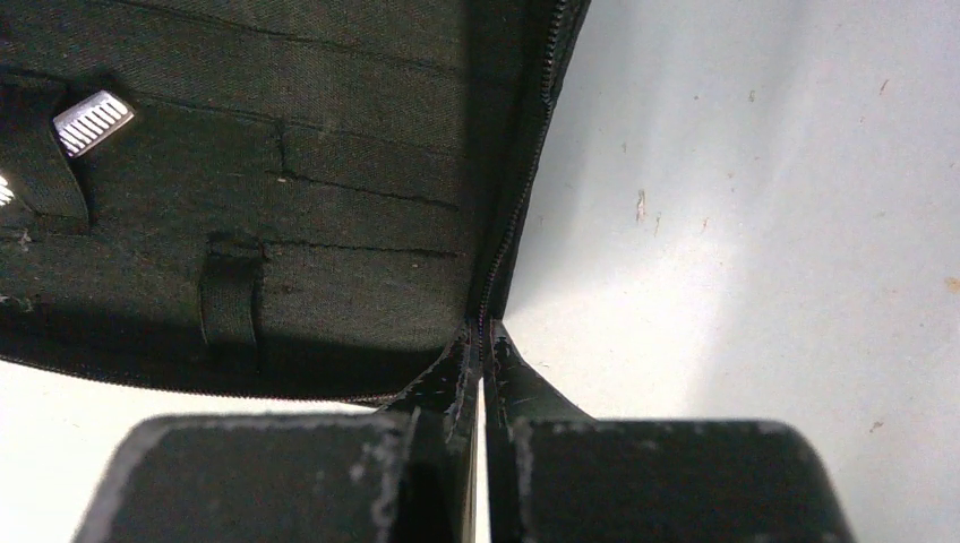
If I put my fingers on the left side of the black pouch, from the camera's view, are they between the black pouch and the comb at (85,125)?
yes

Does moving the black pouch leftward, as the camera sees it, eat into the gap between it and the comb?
yes

